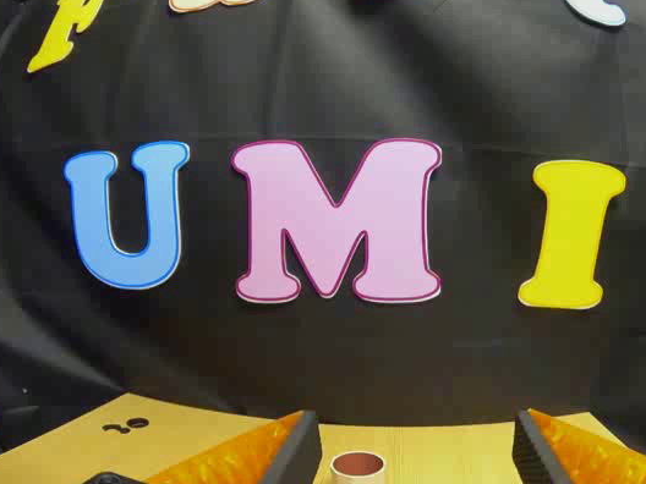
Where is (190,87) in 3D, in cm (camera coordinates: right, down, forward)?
(-28.0, -33.8, 69.4)

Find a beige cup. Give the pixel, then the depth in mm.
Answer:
(366, 482), 407 mm

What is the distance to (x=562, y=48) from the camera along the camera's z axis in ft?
1.800

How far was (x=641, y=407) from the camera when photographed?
56.7cm

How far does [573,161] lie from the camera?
0.564 meters

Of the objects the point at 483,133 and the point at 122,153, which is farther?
the point at 122,153

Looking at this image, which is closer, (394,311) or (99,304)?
(394,311)

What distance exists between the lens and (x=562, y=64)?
553 mm

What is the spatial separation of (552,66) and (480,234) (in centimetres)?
38.7

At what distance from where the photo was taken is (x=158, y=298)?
752mm

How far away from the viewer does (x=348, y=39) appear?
0.630 meters

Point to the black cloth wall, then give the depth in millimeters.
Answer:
[363, 364], 684 millimeters

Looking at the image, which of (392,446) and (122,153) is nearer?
(392,446)

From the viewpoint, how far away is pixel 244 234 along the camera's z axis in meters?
0.696

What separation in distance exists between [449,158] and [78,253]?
77.2 cm

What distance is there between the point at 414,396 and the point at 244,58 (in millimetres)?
797

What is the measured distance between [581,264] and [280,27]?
0.752 meters

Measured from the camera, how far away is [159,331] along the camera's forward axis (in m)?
0.767

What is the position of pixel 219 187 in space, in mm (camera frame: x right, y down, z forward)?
(-192, -110, 695)
